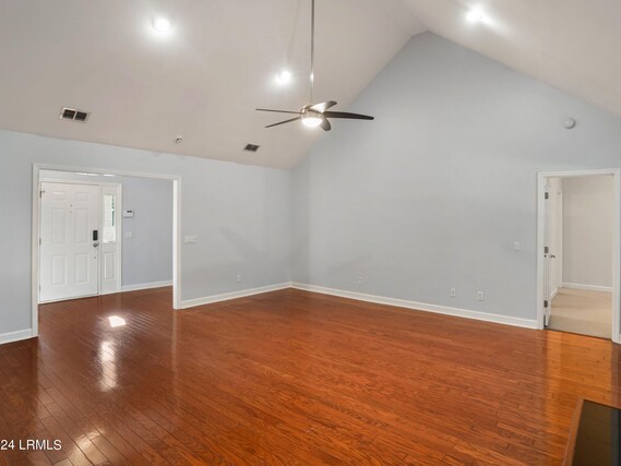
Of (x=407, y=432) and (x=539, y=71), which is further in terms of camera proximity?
(x=539, y=71)

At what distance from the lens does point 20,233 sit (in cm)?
452

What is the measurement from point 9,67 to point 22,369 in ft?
10.0

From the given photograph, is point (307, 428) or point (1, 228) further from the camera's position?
point (1, 228)

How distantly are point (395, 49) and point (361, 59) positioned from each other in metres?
0.66

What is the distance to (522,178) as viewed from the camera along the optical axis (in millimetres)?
4813

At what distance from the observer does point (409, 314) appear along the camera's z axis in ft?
18.3

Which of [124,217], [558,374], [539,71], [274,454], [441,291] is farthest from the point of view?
[124,217]

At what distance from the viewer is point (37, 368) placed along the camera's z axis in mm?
3667

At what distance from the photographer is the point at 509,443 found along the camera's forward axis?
231 cm

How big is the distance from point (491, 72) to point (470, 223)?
7.16 ft

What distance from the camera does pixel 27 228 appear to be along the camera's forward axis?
180 inches

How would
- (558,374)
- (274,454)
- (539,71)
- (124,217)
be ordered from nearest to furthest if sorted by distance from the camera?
(274,454), (558,374), (539,71), (124,217)

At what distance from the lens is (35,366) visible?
372 cm

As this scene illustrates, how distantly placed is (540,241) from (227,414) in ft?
14.4

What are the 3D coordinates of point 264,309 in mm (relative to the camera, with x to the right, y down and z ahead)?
(-764, 1290, 6047)

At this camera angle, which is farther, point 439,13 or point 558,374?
point 439,13

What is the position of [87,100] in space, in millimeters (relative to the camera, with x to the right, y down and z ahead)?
(-2692, -1601, 4431)

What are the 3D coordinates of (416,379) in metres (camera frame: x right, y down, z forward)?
(1.00, 1.38, 3.31)

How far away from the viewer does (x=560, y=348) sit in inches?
159

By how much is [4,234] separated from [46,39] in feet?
7.63

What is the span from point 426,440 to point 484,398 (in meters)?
0.85

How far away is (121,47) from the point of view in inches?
156
